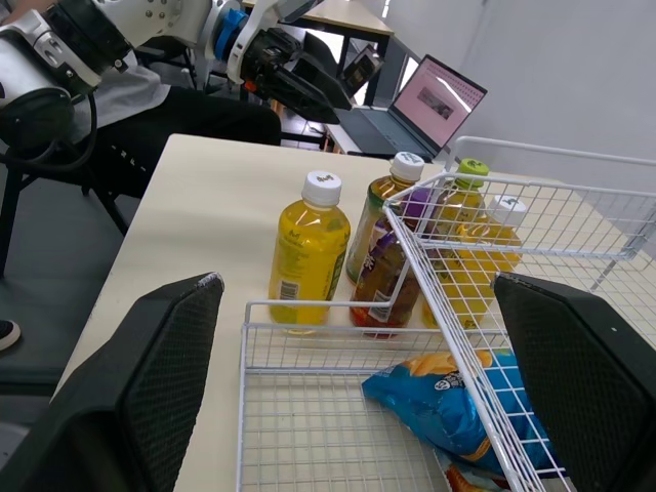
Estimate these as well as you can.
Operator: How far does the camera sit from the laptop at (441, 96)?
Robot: 111.2 cm
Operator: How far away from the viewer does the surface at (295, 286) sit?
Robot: 34.6 cm
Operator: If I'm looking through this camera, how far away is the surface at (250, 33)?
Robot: 34.3 cm
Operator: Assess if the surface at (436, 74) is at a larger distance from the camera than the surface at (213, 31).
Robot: yes
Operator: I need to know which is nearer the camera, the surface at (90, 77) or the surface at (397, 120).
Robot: the surface at (90, 77)
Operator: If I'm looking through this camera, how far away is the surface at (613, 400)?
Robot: 6.3 cm
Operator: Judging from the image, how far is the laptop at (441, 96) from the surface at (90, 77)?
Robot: 97.5 cm
